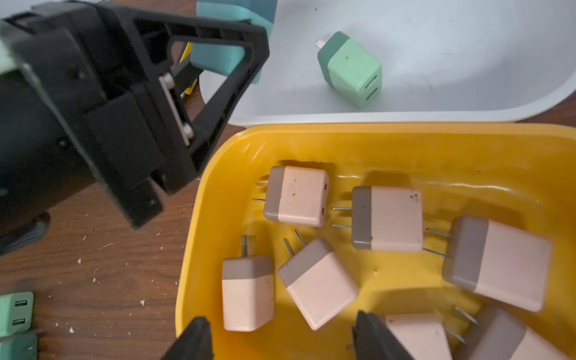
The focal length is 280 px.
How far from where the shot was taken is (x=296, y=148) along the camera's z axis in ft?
0.682

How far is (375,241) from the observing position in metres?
0.192

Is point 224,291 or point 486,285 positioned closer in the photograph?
point 486,285

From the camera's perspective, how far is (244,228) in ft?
0.808

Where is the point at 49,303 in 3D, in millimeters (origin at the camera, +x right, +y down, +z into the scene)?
(-280, 135, 315)

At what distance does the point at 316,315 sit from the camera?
0.193 meters

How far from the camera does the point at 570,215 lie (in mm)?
172

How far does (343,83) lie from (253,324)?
18.0cm

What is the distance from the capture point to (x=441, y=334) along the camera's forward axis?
0.172 metres

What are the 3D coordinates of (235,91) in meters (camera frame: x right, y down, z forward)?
(-0.027, -0.043, 0.144)

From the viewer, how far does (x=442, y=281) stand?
19.8 centimetres

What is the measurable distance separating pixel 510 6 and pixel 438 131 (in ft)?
0.435

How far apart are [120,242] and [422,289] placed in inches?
11.75

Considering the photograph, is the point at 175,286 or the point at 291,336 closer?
the point at 291,336

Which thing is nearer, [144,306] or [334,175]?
[334,175]

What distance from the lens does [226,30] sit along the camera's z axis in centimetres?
12.2

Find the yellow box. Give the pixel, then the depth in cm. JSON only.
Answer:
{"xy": [402, 134], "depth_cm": 16.5}

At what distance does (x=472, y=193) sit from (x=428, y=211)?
3.0cm
